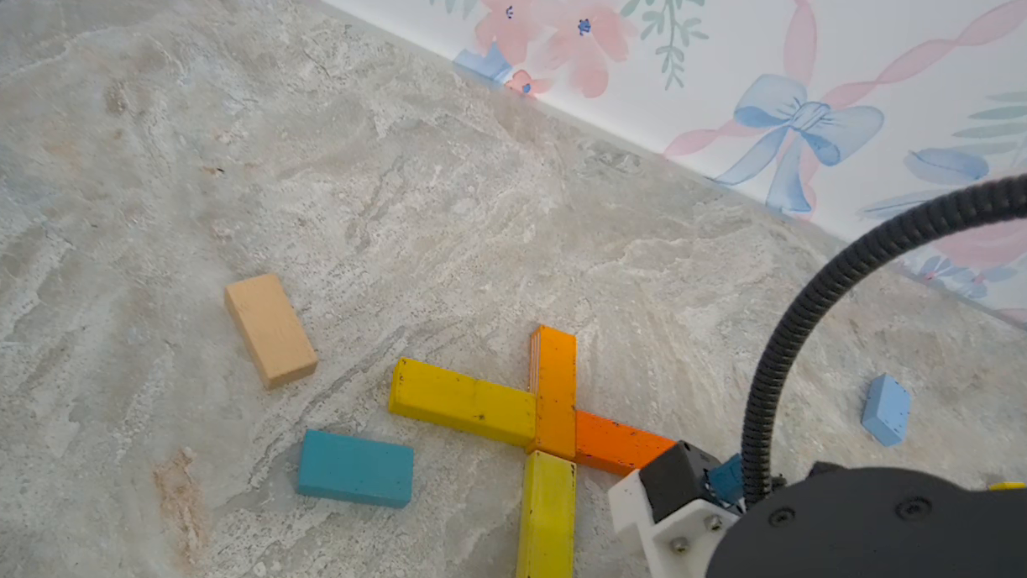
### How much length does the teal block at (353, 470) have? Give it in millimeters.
58

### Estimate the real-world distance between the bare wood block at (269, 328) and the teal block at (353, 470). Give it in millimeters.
87

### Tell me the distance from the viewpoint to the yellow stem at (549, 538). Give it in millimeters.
316

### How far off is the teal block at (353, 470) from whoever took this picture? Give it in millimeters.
292

